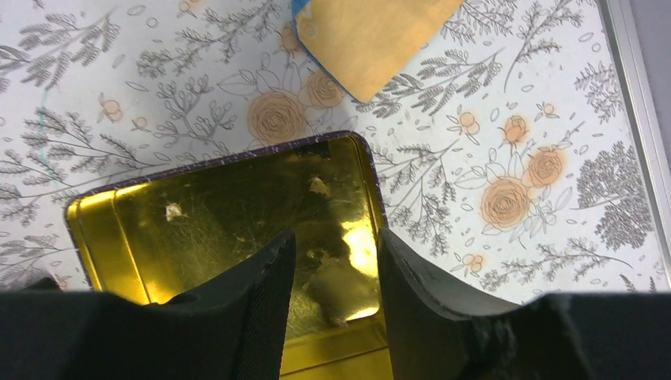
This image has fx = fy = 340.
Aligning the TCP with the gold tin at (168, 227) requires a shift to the left.
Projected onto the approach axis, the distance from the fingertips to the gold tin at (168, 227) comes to 5.3 cm.
